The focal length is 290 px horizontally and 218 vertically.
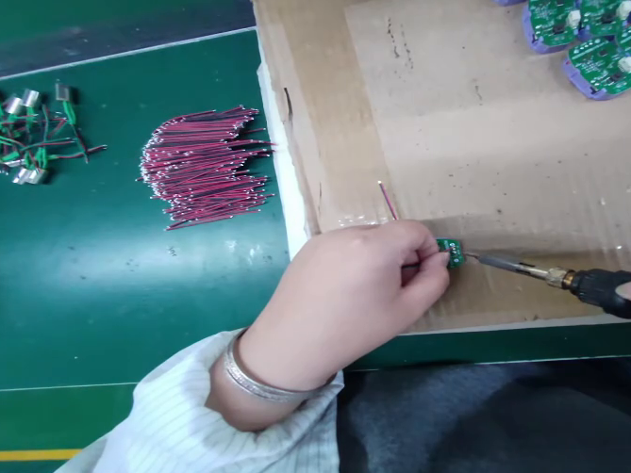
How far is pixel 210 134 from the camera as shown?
238mm

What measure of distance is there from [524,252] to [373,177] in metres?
0.125

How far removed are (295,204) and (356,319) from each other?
0.131 meters

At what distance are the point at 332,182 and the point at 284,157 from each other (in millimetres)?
47

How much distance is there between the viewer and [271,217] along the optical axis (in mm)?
242

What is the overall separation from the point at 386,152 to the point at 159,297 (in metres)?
0.239

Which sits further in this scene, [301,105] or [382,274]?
[301,105]

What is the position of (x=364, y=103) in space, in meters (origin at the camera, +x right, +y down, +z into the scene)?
(0.035, -0.126, 0.203)

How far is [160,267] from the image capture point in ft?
0.917

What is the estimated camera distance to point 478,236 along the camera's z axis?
0.593ft

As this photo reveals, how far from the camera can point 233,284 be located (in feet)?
0.844

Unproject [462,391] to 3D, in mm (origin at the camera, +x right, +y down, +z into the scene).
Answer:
(93, 132, 175)

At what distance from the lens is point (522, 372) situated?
19.1cm

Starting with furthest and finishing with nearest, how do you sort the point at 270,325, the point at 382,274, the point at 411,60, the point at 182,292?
the point at 182,292 → the point at 411,60 → the point at 270,325 → the point at 382,274

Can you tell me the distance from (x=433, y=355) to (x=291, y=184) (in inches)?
7.76

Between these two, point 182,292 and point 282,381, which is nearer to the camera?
point 282,381

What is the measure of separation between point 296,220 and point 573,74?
229 millimetres

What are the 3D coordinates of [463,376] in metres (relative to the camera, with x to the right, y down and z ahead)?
(0.097, 0.123, 0.180)

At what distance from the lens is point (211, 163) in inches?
9.48

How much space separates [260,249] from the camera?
0.247m

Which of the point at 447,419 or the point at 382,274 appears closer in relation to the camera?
the point at 382,274

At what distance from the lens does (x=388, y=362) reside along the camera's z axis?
21.7cm

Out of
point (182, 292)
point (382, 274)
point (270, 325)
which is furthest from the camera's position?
point (182, 292)
